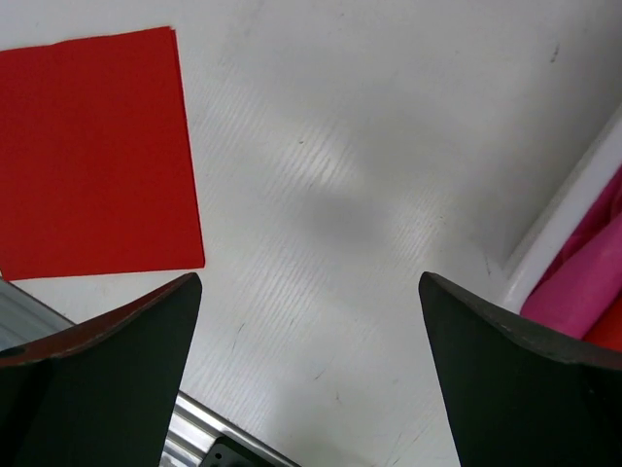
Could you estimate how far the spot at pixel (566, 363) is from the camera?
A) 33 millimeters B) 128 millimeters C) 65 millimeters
C)
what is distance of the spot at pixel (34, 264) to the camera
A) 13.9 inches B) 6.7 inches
A)
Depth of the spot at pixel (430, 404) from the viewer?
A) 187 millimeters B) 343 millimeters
B)
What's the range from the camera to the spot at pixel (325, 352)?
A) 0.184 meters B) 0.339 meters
B)
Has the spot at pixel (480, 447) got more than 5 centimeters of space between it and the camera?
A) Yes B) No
A)
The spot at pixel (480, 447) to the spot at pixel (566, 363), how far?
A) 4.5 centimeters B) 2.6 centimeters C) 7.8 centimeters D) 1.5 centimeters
A)
